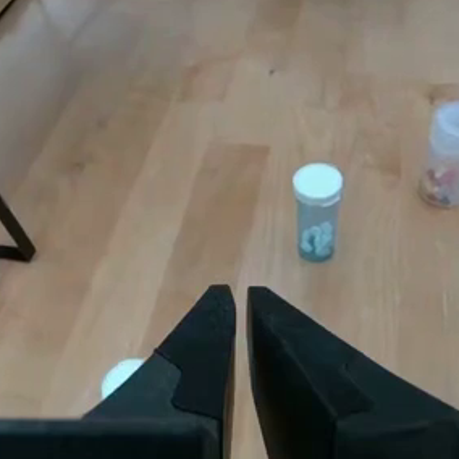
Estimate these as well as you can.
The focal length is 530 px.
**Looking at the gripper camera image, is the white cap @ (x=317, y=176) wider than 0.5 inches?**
Yes.

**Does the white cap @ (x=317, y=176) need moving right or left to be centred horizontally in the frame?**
Left.

